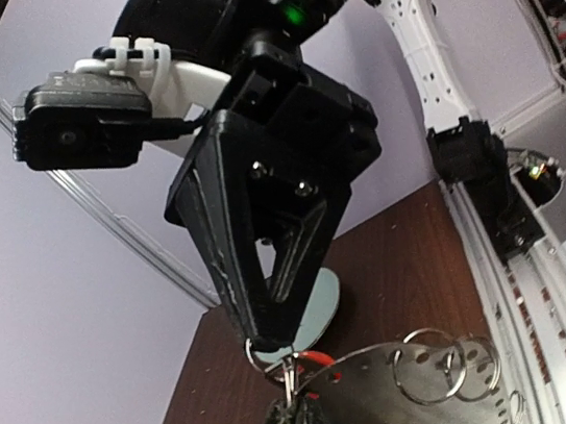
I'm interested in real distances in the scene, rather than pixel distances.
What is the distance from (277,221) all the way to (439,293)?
1.161 feet

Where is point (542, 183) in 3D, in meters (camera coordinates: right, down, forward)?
(0.360, -0.045, 0.396)

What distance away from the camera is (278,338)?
111 mm

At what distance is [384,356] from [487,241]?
39.9 centimetres

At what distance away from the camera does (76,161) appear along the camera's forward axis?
124mm

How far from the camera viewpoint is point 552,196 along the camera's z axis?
1.212 feet

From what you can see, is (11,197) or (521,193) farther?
(11,197)

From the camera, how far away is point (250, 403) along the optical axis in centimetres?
52.0

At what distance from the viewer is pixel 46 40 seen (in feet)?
1.981

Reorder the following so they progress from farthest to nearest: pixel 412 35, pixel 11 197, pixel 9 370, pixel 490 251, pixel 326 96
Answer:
1. pixel 11 197
2. pixel 9 370
3. pixel 490 251
4. pixel 412 35
5. pixel 326 96

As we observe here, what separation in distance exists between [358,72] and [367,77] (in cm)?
1.8

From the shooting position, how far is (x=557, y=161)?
397mm

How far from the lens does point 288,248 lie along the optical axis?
144 mm

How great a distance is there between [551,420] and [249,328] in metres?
0.302

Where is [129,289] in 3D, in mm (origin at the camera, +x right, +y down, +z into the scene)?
(-390, 191, 817)

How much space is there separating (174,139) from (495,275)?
0.395m

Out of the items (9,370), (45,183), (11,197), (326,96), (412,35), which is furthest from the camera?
(45,183)

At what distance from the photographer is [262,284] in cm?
11.6

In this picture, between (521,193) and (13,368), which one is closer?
(521,193)

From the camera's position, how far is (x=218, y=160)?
12.4 centimetres

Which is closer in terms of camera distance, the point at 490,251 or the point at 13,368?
the point at 490,251

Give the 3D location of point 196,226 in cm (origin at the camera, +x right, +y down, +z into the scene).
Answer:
(-3.6, 0.6, 14.2)

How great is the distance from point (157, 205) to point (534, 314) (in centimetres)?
79.6
